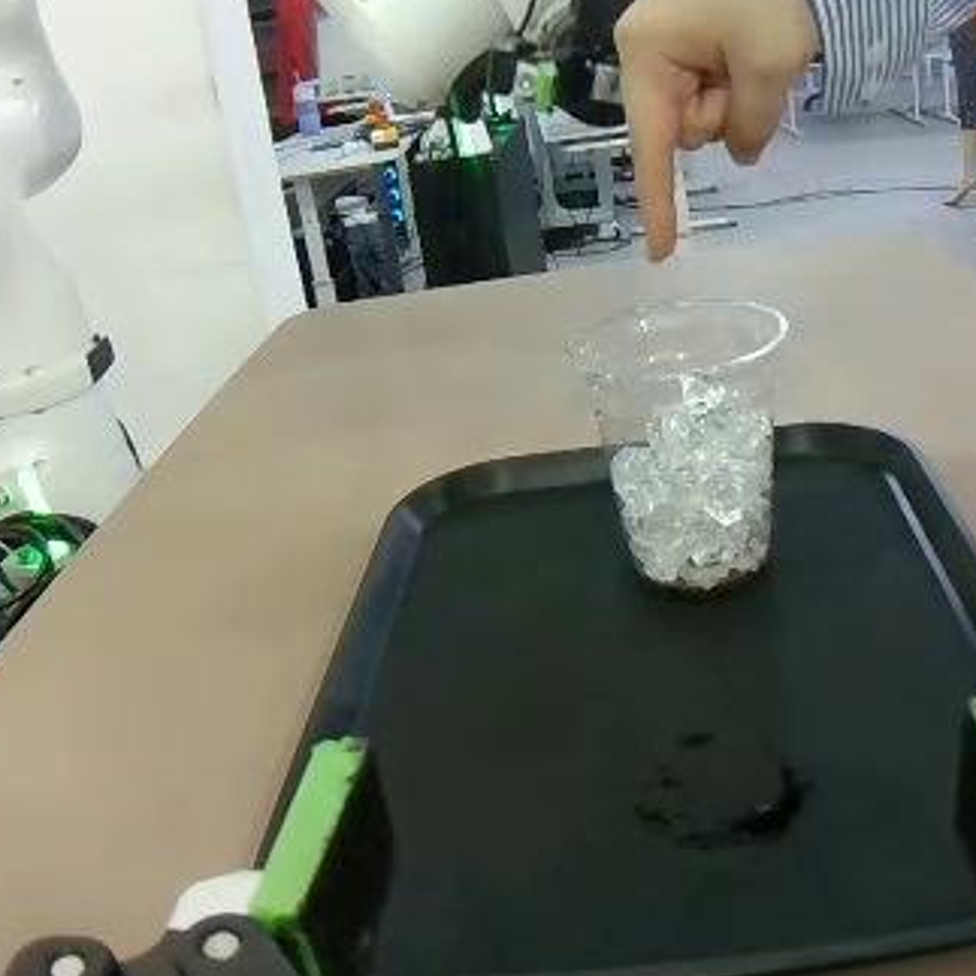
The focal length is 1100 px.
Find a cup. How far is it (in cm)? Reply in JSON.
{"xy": [681, 436], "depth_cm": 40.9}
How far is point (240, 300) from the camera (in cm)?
192.7
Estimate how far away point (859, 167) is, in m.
5.188
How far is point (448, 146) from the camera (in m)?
3.118
